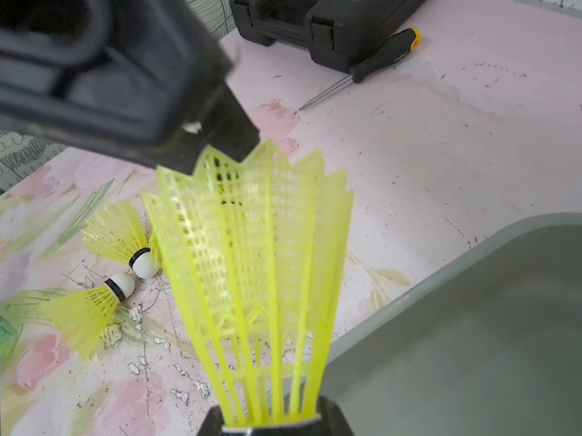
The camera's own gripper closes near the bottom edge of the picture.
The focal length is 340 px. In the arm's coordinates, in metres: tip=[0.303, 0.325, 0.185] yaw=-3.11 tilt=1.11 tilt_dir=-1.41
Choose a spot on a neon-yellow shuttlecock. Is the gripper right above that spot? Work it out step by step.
Neon-yellow shuttlecock: at (275, 320)
Where the gripper would land: (270, 424)
Error right in the picture ≈ 0.010 m
Error up in the picture ≈ 0.016 m
Picture right, in the arm's axes = (cos(yaw), sin(yaw)) = (cos(-3.11), sin(-3.11)) = (-1.000, -0.032)
Picture up, in the arm's axes = (-sin(yaw), cos(yaw)) = (0.032, -1.000)
Move = error right × picture right + error up × picture up = 0.010 × (-1.000, -0.032) + 0.016 × (0.032, -1.000) = (-0.009, -0.016) m
Goal = tip + move = (0.303, 0.325) + (-0.009, -0.016) = (0.294, 0.309) m
Distance to move = √((-0.009)² + (-0.016)²) = 0.018 m
Lined up (within 0.02 m)? 0.018 < 0.02, so yes
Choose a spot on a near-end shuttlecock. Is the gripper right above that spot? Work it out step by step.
Near-end shuttlecock: at (116, 240)
Where the gripper would land: (270, 424)
Error right in the picture ≈ -0.200 m
Error up in the picture ≈ 0.183 m
Picture right, in the arm's axes = (cos(yaw), sin(yaw)) = (cos(-3.11), sin(-3.11)) = (-1.000, -0.032)
Picture up, in the arm's axes = (-sin(yaw), cos(yaw)) = (0.032, -1.000)
Move = error right × picture right + error up × picture up = -0.200 × (-1.000, -0.032) + 0.183 × (0.032, -1.000) = (0.206, -0.177) m
Goal = tip + move = (0.303, 0.325) + (0.206, -0.177) = (0.509, 0.148) m
Distance to move = √(0.206² + (-0.177)²) = 0.272 m
Lined up (within 0.02 m)? 0.272 ≥ 0.02, so no
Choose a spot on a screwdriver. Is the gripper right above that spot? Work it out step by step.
Screwdriver: at (403, 42)
Where the gripper would land: (270, 424)
Error right in the picture ≈ 0.125 m
Error up in the picture ≈ 0.382 m
Picture right, in the arm's axes = (cos(yaw), sin(yaw)) = (cos(-3.11), sin(-3.11)) = (-1.000, -0.032)
Picture up, in the arm's axes = (-sin(yaw), cos(yaw)) = (0.032, -1.000)
Move = error right × picture right + error up × picture up = 0.125 × (-1.000, -0.032) + 0.382 × (0.032, -1.000) = (-0.113, -0.386) m
Goal = tip + move = (0.303, 0.325) + (-0.113, -0.386) = (0.190, -0.061) m
Distance to move = √((-0.113)² + (-0.386)²) = 0.402 m
Lined up (within 0.02 m)? 0.402 ≥ 0.02, so no
